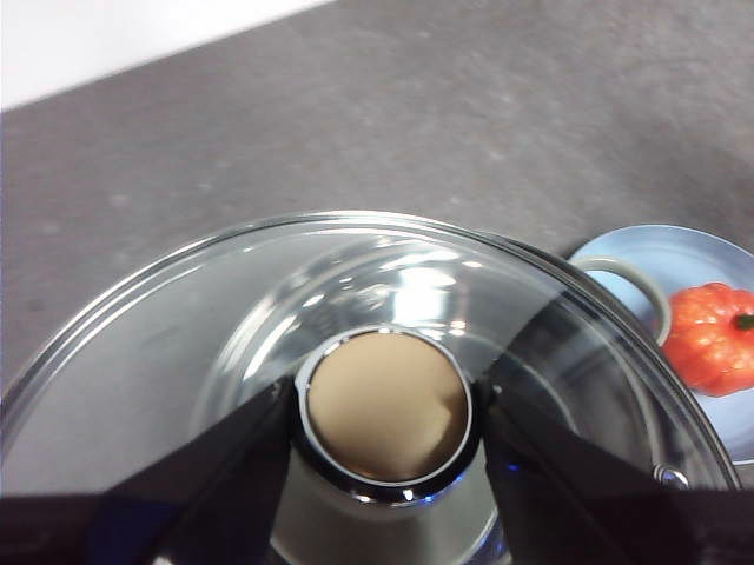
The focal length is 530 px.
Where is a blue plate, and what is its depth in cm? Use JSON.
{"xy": [660, 253], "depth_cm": 47.7}
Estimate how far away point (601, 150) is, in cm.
55.2
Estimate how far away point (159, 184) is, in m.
0.53
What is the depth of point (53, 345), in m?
0.17
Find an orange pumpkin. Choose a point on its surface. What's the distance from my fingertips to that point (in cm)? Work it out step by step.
Where the fingertips would meet: pixel (385, 390), depth ≈ 13.3 cm
Orange pumpkin: pixel (712, 336), depth ≈ 36.8 cm
Forward = object depth - fingertip depth = 36.8 - 13.3 = 23.5 cm
Right of the fingertips ≈ 22.3 cm
Down from the fingertips ≈ 0.9 cm
Total distance = √(forward² + right² + down²) = √(23.5² + 22.3² + 0.9²) = 32.4 cm
